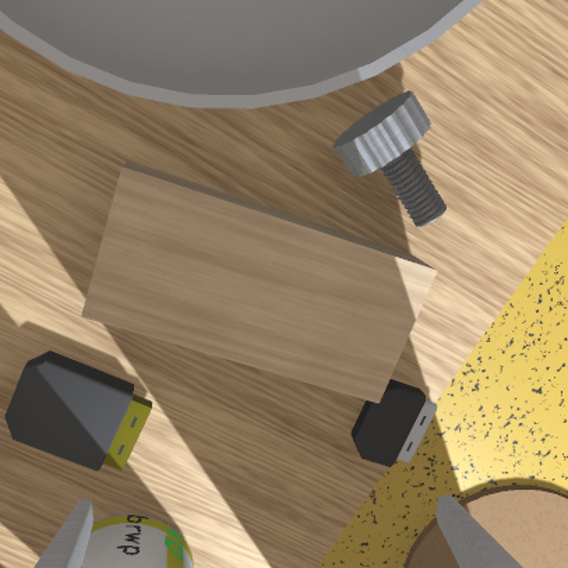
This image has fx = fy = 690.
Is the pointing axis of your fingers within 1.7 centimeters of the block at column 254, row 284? no
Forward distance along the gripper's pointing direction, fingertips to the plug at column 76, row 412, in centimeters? 9.0
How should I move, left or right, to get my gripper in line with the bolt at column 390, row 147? right
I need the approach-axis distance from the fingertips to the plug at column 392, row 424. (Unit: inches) 3.9
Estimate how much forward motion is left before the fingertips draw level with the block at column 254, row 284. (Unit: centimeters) 7.8
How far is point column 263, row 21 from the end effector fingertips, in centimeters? 13.9
